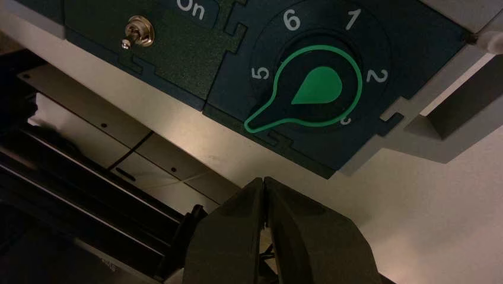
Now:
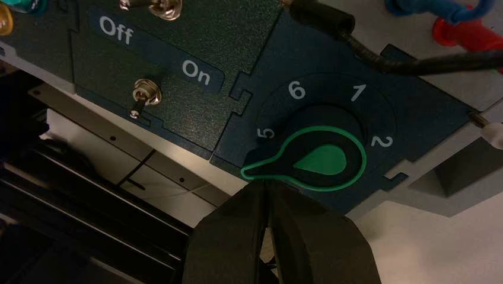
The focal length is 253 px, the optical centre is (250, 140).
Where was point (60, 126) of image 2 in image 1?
[49, 112]
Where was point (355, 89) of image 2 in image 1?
[350, 15]
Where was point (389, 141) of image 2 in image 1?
[384, 75]
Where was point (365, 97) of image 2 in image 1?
[359, 24]
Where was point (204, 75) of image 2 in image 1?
[199, 8]
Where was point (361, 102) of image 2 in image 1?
[356, 31]
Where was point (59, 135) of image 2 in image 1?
[47, 122]
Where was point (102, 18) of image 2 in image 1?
out of view
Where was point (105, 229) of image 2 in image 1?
[91, 211]
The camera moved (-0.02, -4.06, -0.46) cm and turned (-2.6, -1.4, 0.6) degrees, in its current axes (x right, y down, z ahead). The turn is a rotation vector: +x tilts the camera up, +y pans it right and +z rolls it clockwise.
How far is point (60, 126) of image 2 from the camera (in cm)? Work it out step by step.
Same point in image 1: (49, 112)
Lens distortion: small
With the camera's turn undone = (49, 112) rotated by (2.6, 1.4, -0.6) degrees = (57, 103)
Disparity in y = 103 − 126 = -23 px
Pixels from centre = 103 − 140 = -37 px
Depth = (focal length × move down − pixels from centre × move ahead) ÷ disparity = (253 × (-4.06) − (-37) × (-0.46)) ÷ (-23) = (-1027.18 − 17.02) ÷ (-23) = -1044.2 ÷ (-23) = 45.4 cm
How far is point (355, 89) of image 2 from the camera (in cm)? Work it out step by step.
Same point in image 1: (350, 15)
Lens distortion: small
With the camera's turn undone = (350, 15) rotated by (2.6, 1.4, -0.6) degrees = (358, -2)
Disparity in y = -2 − 89 = -91 px
Pixels from centre = -2 − 140 = -142 px
Depth = (focal length × move down − pixels from centre × move ahead) ÷ disparity = (253 × (-4.06) − (-142) × (-0.46)) ÷ (-91) = (-1027.18 − 65.32) ÷ (-91) = -1092.5 ÷ (-91) = 12.0 cm
